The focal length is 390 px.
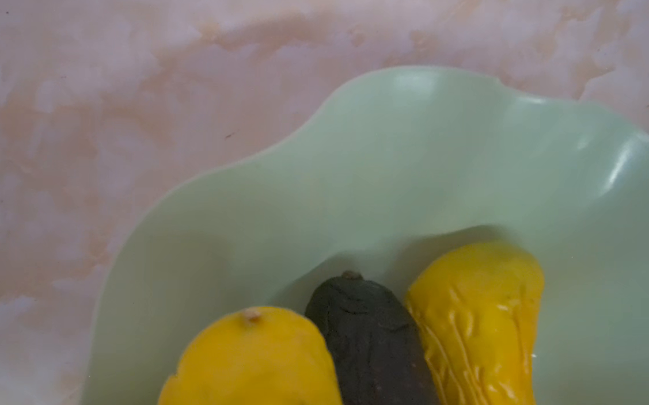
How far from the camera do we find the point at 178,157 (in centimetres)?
15.1

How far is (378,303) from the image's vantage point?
0.132 m

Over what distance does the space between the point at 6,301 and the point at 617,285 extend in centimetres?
22.1

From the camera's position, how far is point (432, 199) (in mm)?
137

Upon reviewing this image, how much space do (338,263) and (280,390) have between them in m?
0.072

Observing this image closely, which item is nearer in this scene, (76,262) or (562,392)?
(76,262)

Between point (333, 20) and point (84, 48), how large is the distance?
0.103 m

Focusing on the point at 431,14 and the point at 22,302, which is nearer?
the point at 22,302

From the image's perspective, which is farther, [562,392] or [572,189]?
[562,392]

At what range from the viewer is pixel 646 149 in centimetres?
13.1

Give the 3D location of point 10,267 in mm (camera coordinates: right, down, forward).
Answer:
(-119, 23, 130)

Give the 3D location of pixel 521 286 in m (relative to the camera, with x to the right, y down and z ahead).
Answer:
(0.063, 0.026, 0.135)

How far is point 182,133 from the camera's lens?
0.153m

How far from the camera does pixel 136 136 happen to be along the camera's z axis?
148 mm

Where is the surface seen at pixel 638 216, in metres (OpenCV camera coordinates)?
(0.097, 0.005, 0.138)

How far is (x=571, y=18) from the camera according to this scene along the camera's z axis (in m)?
0.210

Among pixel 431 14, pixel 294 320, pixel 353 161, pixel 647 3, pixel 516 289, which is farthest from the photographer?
pixel 647 3

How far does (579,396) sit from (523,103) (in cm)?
12.0

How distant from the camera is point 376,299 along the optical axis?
13.3 cm

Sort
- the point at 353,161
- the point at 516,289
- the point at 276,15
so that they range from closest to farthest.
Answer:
the point at 353,161, the point at 516,289, the point at 276,15

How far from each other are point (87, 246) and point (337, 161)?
0.102 meters

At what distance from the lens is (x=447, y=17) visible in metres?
0.192

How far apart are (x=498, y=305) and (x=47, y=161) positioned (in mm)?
168
